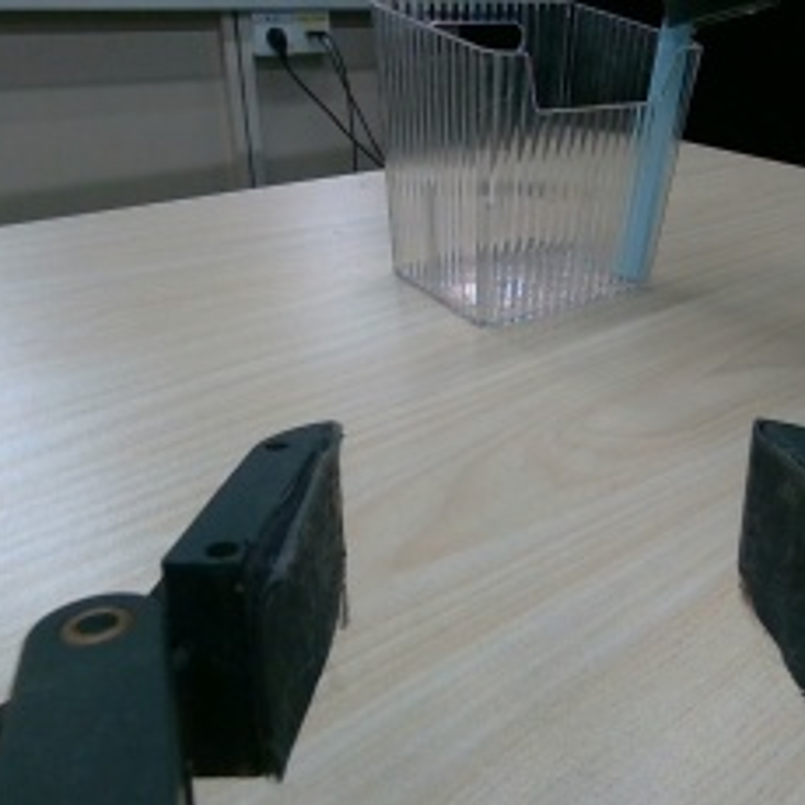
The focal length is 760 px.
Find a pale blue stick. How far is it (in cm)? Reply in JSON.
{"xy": [670, 68], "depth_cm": 30.6}
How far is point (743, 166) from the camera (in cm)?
59.7
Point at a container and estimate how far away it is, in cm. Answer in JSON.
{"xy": [526, 180], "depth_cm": 28.7}
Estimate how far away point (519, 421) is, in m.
0.25
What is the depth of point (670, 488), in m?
0.23
